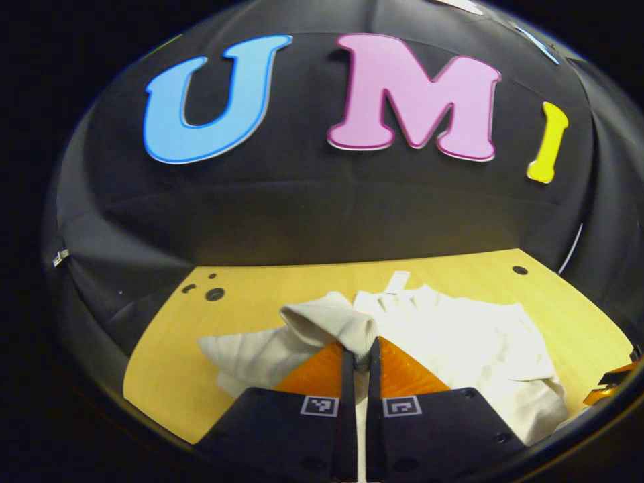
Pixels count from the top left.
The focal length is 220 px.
<question>What is the distance between the camera and the surface at 247,303? Round it. Don't use digits.</question>
<answer>Forty-four centimetres.</answer>
<question>Compare the depth of the surface at 457,96 and the surface at 267,255; which is closer to the camera?</question>
<answer>The surface at 457,96.</answer>
<question>The surface at 359,296 or the surface at 359,123: which one is farther away from the camera?</question>
<answer>The surface at 359,296.</answer>
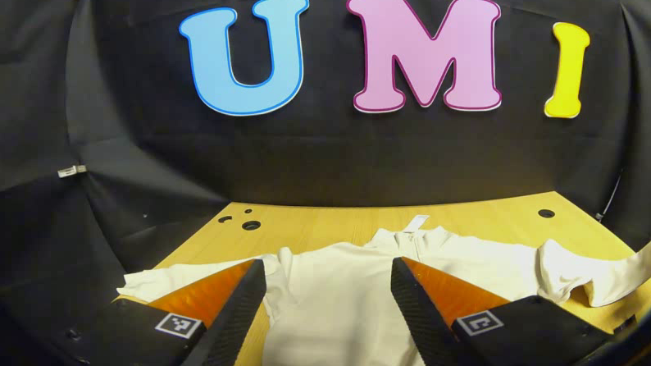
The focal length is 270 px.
<question>What is the distance between the camera and the surface at 269,202? Round it. Don't use digits.</question>
<answer>Eighty-one centimetres.</answer>
<question>Compare the depth of the surface at 356,324 and the surface at 539,68; which is closer to the camera?</question>
<answer>The surface at 356,324.</answer>
<question>The surface at 188,206 or the surface at 205,95: which one is farther away from the camera?</question>
<answer>The surface at 188,206.</answer>
